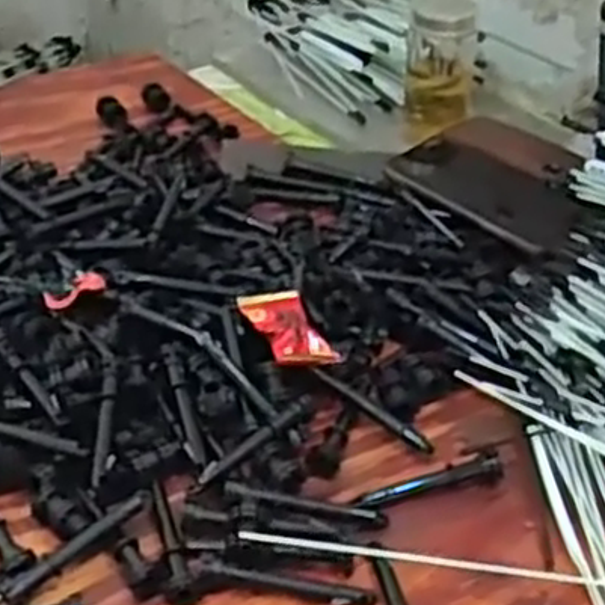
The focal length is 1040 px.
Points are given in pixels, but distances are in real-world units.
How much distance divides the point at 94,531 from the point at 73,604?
0.166 ft

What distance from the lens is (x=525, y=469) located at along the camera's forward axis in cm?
64.4

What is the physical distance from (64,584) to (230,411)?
156 mm

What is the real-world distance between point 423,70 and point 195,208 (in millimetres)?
326

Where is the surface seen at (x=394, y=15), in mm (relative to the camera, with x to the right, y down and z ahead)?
(105, -329, 1208)

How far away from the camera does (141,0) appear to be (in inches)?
73.82

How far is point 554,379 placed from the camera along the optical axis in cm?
68.7

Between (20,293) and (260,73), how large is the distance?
0.552 m

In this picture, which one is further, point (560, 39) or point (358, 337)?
point (560, 39)

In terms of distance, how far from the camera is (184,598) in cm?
56.1

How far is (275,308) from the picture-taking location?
0.701 meters

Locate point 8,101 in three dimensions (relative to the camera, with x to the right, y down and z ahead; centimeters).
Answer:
(-31.4, -21.4, 111.4)

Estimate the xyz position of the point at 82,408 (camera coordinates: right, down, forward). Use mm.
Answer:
(-135, 65, 635)

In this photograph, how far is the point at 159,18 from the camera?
6.031ft

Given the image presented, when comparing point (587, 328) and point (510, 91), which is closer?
point (587, 328)

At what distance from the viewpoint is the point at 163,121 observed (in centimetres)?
104.5

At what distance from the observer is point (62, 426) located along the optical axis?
62.6 centimetres

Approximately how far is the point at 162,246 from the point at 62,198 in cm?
13.6

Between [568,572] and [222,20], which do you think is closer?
[568,572]

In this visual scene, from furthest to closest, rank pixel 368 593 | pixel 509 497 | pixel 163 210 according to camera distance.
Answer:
pixel 163 210
pixel 509 497
pixel 368 593

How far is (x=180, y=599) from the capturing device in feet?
1.841

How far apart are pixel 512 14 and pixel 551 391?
574 millimetres

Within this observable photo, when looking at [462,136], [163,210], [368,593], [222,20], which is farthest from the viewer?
[222,20]
